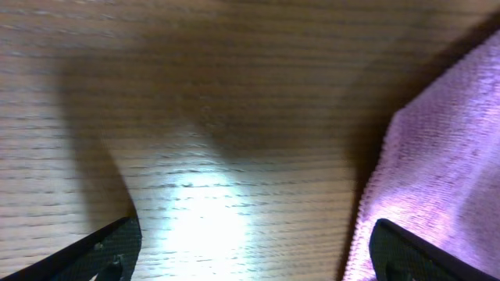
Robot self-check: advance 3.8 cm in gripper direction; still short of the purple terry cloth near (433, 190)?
no
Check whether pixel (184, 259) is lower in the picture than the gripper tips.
yes
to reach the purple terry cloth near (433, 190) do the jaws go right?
yes
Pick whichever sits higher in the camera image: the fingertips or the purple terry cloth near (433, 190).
the purple terry cloth near (433, 190)
